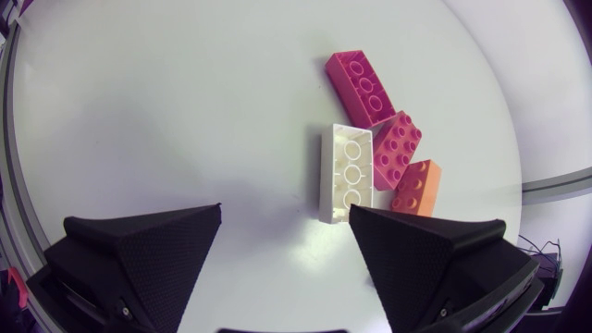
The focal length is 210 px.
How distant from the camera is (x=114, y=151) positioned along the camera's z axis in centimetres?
11.1

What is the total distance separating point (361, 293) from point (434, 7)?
54.7cm

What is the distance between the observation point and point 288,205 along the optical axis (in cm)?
13.7

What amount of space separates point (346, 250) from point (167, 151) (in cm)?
14.4

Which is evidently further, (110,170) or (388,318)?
(110,170)

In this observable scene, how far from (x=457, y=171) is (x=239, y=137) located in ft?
0.812

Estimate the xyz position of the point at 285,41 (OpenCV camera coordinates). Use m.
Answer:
(-0.002, -0.098, 0.161)

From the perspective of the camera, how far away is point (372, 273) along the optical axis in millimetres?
82

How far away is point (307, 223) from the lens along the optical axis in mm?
138

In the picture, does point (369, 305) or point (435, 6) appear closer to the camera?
point (369, 305)

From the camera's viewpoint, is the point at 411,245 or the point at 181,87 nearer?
the point at 411,245

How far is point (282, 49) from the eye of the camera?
15.9cm

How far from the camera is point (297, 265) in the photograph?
0.429 feet

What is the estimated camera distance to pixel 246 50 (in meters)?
0.150

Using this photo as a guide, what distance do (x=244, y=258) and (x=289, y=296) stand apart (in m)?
0.043

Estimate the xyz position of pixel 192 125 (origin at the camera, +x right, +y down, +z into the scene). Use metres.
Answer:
(-0.064, -0.020, 0.130)

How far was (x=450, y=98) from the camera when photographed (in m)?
0.218

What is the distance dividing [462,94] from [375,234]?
1.008ft

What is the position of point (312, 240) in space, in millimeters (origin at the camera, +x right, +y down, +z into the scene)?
(16, 59, 136)

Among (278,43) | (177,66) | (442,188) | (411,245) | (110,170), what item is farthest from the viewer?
(442,188)

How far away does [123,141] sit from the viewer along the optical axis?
0.374 feet

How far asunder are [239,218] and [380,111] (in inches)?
5.11

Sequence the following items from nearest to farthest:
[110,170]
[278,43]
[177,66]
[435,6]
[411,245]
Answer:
1. [411,245]
2. [110,170]
3. [177,66]
4. [278,43]
5. [435,6]
